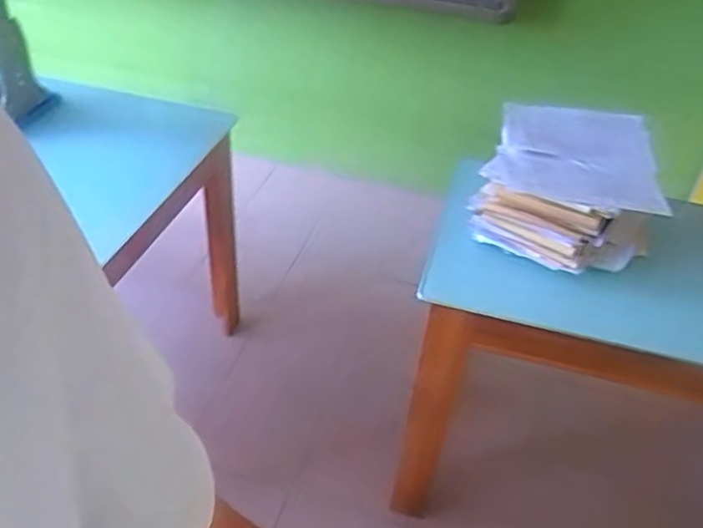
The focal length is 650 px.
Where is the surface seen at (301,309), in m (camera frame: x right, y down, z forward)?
(-0.159, 0.146, 2.076)

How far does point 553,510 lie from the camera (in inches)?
63.74

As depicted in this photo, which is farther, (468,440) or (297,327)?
(297,327)

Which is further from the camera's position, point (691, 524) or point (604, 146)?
point (691, 524)

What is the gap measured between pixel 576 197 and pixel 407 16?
134.7cm

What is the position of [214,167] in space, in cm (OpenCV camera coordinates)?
(-35.9, -25.4, 170.8)

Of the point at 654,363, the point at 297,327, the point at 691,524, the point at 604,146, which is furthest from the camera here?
the point at 297,327

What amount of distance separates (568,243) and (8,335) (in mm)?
1071

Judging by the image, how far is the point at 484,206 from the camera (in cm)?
122.9

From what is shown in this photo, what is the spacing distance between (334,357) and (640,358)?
39.88 inches

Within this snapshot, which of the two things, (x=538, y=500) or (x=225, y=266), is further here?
(x=225, y=266)

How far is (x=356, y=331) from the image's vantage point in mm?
2011

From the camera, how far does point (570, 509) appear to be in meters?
1.62

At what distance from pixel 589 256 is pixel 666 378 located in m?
0.26

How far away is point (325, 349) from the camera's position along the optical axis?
6.480 ft

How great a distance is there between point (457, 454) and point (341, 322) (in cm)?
54.8

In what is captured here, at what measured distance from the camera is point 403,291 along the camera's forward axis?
83.05 inches

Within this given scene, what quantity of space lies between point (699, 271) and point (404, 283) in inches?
38.90

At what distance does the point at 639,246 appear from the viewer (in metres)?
1.27

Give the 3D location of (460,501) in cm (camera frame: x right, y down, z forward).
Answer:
(27.8, 60.7, 165.7)

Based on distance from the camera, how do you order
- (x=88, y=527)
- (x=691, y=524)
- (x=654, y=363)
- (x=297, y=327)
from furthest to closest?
(x=297, y=327), (x=691, y=524), (x=654, y=363), (x=88, y=527)

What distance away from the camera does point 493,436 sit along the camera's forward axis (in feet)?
5.73

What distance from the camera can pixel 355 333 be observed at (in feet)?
6.59
